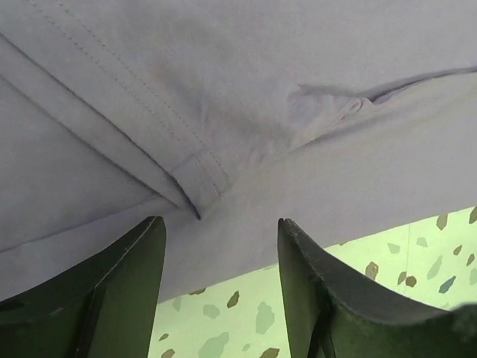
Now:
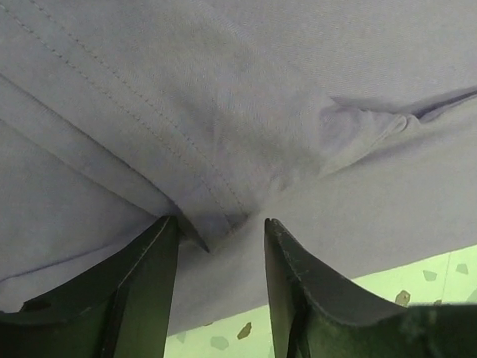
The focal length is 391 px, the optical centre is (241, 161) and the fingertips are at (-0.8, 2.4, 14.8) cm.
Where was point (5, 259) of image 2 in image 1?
[23, 225]
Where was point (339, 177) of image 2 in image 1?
[307, 151]
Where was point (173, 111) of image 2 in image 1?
[167, 93]
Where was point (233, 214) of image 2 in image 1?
[220, 183]
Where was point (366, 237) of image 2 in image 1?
[335, 208]
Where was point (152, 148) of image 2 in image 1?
[150, 125]
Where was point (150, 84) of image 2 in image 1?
[148, 69]
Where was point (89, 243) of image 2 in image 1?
[96, 211]
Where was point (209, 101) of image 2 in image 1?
[197, 84]
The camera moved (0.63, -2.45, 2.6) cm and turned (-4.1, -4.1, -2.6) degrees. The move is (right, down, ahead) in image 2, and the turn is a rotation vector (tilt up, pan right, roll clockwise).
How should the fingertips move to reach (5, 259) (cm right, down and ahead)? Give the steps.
In image 1: (23, 225)
Lens distortion: small
Without the rotation = (23, 225) rotated by (4.1, 4.1, 2.6) degrees = (58, 186)
Shift in y = 186 - 259 = -73 px
Pixels from centre = 186 - 161 = 25 px
Depth = (focal length * move down - pixels from centre * move ahead) / shift = (391 * (-2.45) - 25 * 2.6) / (-73) = (-957.95 - 65) / (-73) = -1022.95 / (-73) = 14.0 cm
Right of the camera ~ -8.6 cm
Down from the camera ~ 3.6 cm
From the fingertips = (right, down, depth) - fingertips = (-8.6, 3.6, 14.0) - (-0.8, 2.4, 14.8) = (-7.8, 1.2, -0.8) cm
Is that point where the fingertips would close? no
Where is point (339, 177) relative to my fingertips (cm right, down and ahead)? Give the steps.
In image 1: (307, 151)
Lens distortion: small
Without the rotation = (307, 151) rotated by (4.1, 4.1, 2.6) degrees = (338, 126)
Shift in y = 126 - 177 = -51 px
Pixels from centre = 126 - 161 = -35 px
Depth = (focal length * move down - pixels from centre * move ahead) / shift = (391 * (-2.45) - (-35) * 2.6) / (-51) = (-957.95 - (-91)) / (-51) = -866.95 / (-51) = 17.0 cm
Right of the camera = (x - centre x) * depth / focal length = (339 - 241) * 17.0 / 391 = 4.3 cm
Down from the camera = (y - centre y) * depth / focal length = (177 - 161) * 17.0 / 391 = 0.7 cm
From the fingertips = (right, down, depth) - fingertips = (4.3, 0.7, 17.0) - (-0.8, 2.4, 14.8) = (5.1, -1.7, 2.2) cm
Is that point where the fingertips would close? no
